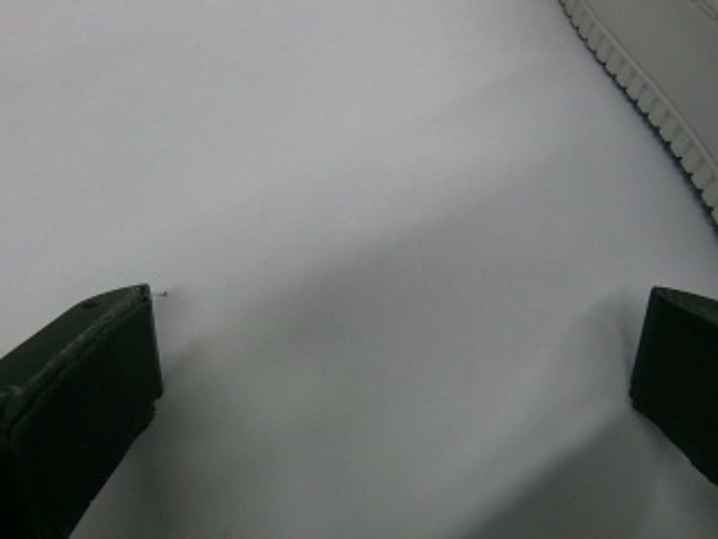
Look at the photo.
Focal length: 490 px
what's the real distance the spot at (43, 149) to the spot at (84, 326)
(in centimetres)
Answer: Around 6.8 cm.
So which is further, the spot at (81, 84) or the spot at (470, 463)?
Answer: The spot at (81, 84).
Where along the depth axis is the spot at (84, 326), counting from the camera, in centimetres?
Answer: Around 7.2 cm.
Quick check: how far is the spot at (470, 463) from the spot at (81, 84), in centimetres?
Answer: Around 14.3 cm.
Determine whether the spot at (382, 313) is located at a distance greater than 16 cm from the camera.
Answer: No.
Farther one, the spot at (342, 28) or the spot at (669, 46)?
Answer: The spot at (342, 28).
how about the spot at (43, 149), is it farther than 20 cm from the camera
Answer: No.
